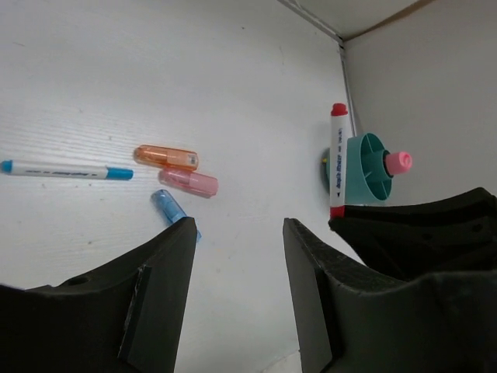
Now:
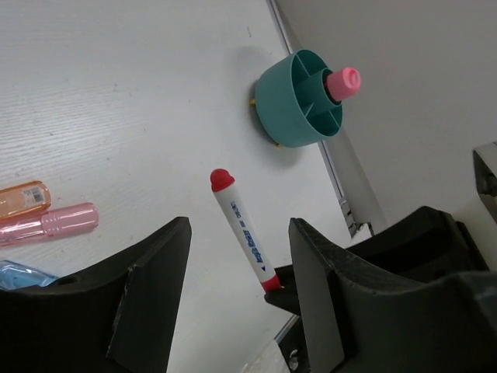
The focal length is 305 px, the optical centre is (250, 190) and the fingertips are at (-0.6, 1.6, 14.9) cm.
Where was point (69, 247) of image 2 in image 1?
[194, 201]
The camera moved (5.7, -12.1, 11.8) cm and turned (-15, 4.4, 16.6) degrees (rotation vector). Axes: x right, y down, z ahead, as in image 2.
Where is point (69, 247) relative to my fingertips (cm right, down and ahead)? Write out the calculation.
In image 1: (194, 201)
Lens distortion: small
Corrected for the turn = (194, 201) rotated by (15, -4.4, -16.6) degrees = (162, 140)
Parallax in y = 140 - 247 = -107 px
Pixels from centre = 140 - 190 = -50 px
Depth = (focal length * move down - pixels from centre * move ahead) / parallax = (305 * (-12.1) - (-50) * 11.8) / (-107) = (-3690.5 - (-590)) / (-107) = -3100.5 / (-107) = 29.0 cm
Right of the camera: about -17.4 cm
Down from the camera: about 5.4 cm
From the fingertips = (right, down, depth) - fingertips = (-17.4, 5.4, 29.0) - (-0.6, 1.6, 14.9) = (-16.8, 3.8, 14.1) cm
Between the fingers? no
